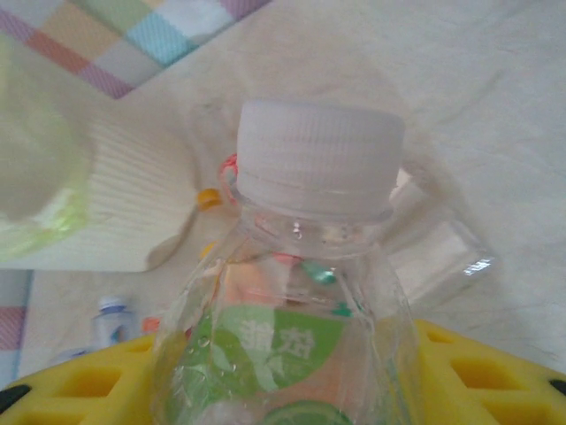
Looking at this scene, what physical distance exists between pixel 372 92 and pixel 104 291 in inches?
19.79

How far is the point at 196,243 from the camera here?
47.0 centimetres

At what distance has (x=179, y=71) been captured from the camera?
0.590m

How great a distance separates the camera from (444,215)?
0.302m

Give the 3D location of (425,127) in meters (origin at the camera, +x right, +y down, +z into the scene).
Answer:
(0.141, -0.083, 0.332)

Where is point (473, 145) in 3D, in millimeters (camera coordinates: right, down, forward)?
(172, -60, 305)

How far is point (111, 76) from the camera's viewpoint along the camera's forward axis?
643 millimetres

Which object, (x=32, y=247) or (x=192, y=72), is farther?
(x=192, y=72)

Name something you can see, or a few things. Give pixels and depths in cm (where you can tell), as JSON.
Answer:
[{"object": "lime-label bottle", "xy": [288, 340]}, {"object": "white cap", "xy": [313, 155], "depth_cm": 8.1}]

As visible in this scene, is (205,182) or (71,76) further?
(205,182)

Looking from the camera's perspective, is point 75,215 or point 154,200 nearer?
point 75,215

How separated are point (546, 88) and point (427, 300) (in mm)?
200

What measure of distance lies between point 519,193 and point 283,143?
0.899 ft

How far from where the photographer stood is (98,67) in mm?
621

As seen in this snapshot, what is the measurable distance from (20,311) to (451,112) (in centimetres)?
88.6

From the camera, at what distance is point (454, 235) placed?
0.957 feet

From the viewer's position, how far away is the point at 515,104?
294 millimetres

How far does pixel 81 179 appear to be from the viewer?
1.111 feet
